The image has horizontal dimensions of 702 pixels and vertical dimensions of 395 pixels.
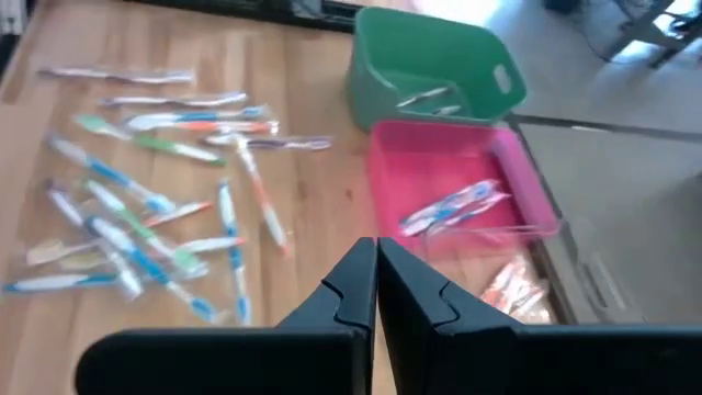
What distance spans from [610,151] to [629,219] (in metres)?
0.503

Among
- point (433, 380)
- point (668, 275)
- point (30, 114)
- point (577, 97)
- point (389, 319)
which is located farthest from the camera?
point (577, 97)

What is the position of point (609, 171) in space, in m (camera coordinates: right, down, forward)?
(1.552, -0.138, 2.114)

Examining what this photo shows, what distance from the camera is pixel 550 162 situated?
79.00 inches

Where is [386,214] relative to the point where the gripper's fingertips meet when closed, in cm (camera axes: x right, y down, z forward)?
(3.8, 0.7, 35.6)

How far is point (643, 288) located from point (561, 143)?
2.881 ft

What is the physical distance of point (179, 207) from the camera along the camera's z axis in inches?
16.92

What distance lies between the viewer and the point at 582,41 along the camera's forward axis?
2.911 m

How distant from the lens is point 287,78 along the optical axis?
23.51 inches

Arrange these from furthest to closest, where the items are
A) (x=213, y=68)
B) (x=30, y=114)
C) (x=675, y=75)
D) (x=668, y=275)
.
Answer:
(x=675, y=75), (x=668, y=275), (x=213, y=68), (x=30, y=114)

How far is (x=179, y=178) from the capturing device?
0.453 m

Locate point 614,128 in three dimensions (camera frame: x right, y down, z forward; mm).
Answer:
(1779, -442, 2372)

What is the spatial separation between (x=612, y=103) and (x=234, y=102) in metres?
2.902

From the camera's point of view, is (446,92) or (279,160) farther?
(446,92)

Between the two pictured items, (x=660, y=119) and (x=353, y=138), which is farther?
(x=660, y=119)

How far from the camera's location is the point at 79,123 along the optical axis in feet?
1.483

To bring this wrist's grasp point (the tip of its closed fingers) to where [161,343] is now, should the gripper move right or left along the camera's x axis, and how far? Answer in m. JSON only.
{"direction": "left", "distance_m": 0.028}

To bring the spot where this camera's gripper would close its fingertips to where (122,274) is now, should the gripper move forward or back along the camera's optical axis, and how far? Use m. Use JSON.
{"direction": "forward", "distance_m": 0.252}

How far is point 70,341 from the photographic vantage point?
33.9 cm

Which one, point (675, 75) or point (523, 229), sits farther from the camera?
point (675, 75)

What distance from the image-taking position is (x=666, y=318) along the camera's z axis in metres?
1.657

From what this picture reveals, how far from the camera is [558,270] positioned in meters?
0.516

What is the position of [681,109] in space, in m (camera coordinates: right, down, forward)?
(2.570, -0.662, 2.738)

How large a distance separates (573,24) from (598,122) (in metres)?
1.209

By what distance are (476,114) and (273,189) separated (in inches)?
15.90

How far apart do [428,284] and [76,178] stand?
1.577 ft

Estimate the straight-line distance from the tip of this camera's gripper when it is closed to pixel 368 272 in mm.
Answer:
30
